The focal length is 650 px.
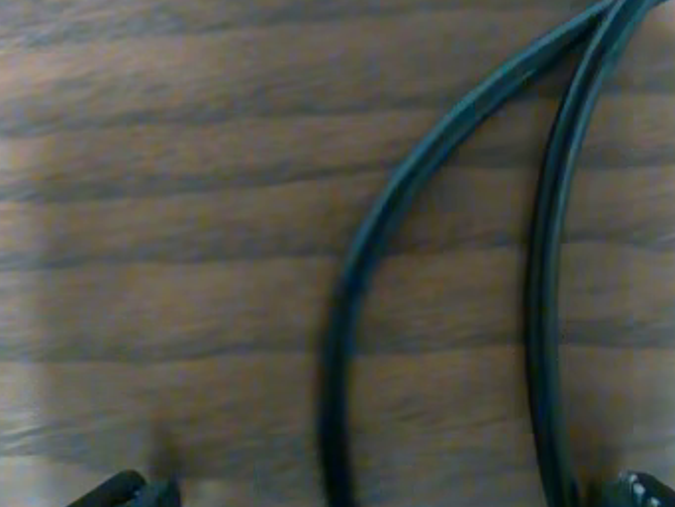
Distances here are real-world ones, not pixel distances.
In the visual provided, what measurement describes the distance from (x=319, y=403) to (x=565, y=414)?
3.7cm

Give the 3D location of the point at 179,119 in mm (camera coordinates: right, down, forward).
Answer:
(-23, -19, 96)

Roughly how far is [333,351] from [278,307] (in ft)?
0.04

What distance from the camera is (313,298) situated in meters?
0.10

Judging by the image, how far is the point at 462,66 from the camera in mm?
93

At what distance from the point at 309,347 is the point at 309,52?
0.04m

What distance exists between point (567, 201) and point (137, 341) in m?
0.07

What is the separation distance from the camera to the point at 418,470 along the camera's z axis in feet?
0.32

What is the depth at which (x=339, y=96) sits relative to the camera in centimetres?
9.4

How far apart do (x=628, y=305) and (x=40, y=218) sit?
8.9 cm

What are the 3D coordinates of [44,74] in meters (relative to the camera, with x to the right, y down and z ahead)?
(-0.042, -0.026, 0.097)

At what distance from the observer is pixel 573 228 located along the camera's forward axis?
0.09 metres

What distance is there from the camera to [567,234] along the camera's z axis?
0.305 feet

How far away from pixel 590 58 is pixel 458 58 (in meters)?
0.02

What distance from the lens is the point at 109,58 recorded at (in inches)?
3.80

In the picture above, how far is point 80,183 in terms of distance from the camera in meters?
0.10

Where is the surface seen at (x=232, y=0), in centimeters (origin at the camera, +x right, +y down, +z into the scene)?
(-1.5, -3.6, 9.5)

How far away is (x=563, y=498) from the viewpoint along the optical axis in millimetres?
94
